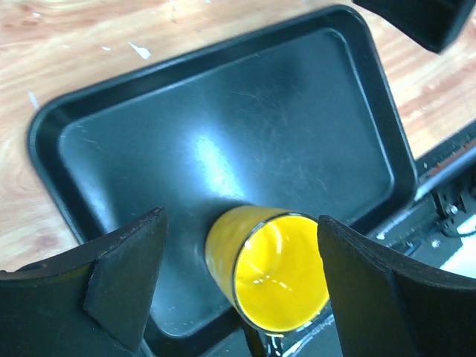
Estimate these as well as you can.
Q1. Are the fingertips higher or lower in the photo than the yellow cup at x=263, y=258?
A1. higher

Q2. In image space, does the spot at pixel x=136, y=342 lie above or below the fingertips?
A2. below

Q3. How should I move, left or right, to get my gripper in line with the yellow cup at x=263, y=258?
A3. right

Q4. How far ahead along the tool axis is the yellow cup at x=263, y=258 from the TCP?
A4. 40 millimeters

